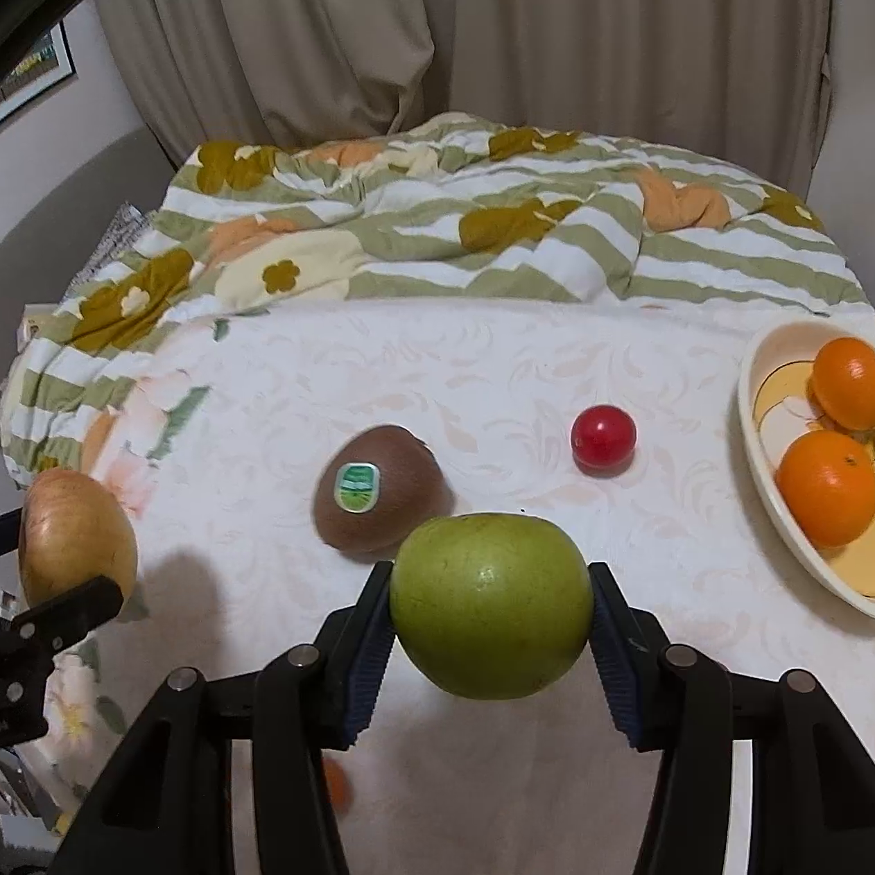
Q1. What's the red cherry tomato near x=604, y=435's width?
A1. 31 mm.

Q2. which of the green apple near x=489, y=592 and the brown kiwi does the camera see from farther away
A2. The brown kiwi.

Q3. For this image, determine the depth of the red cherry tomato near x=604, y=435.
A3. 190 mm.

